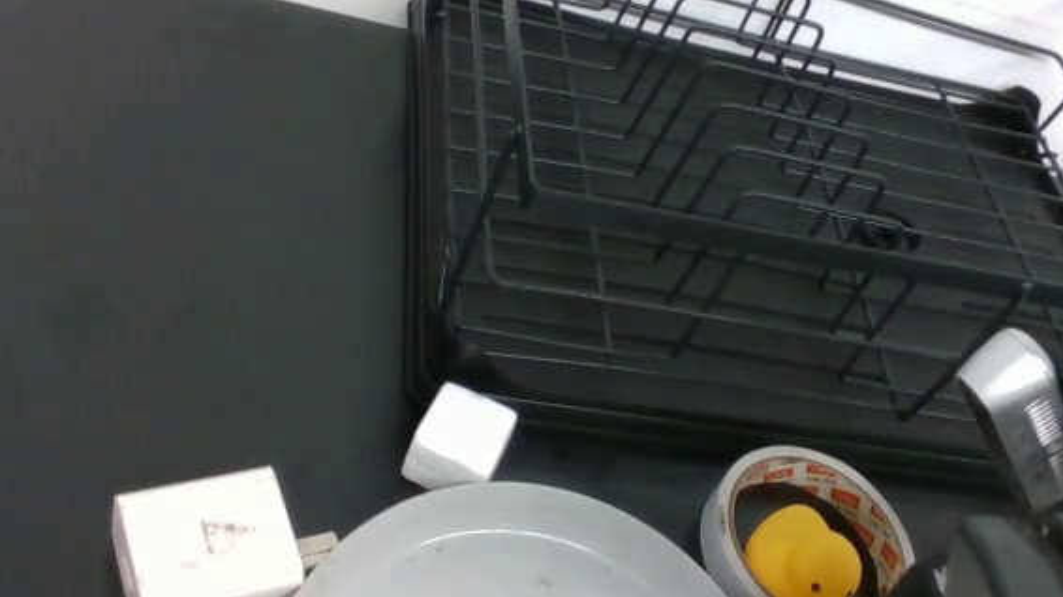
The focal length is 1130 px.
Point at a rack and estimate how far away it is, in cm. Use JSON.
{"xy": [733, 228], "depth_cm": 42.4}
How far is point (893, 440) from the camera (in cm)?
55.5
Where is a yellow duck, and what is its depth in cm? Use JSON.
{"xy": [808, 566], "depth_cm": 46.9}
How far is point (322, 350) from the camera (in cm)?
49.6
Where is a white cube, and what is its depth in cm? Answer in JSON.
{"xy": [464, 430], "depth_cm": 44.7}
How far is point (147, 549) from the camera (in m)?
0.380
